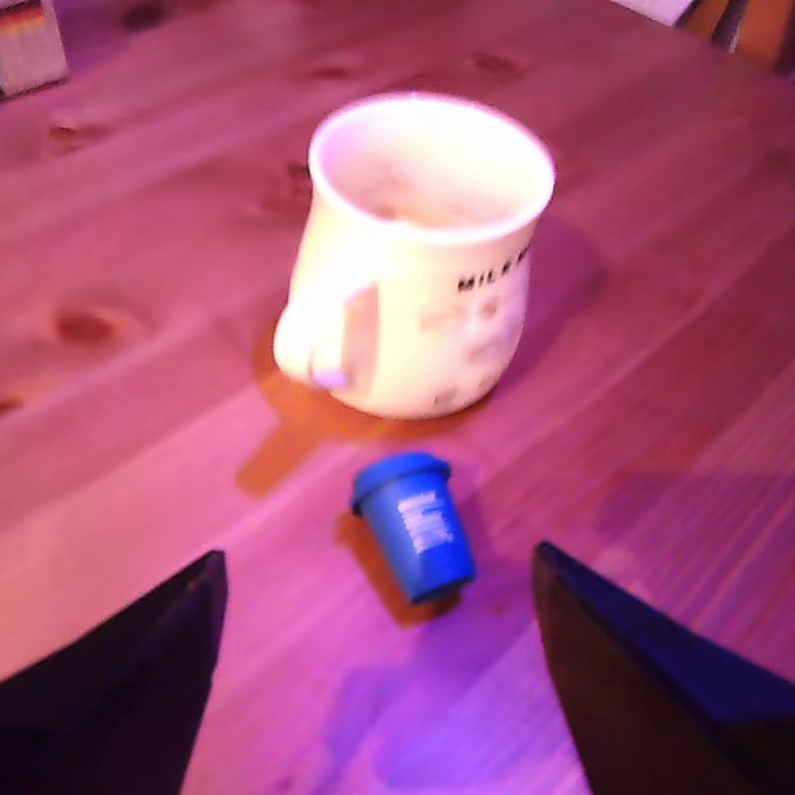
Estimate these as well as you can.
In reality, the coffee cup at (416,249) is 8.1 centimeters wide.
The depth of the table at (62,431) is 28.0 centimeters.
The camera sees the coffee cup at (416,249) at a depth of 22.9 centimeters.
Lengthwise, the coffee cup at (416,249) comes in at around 11.9 centimeters.
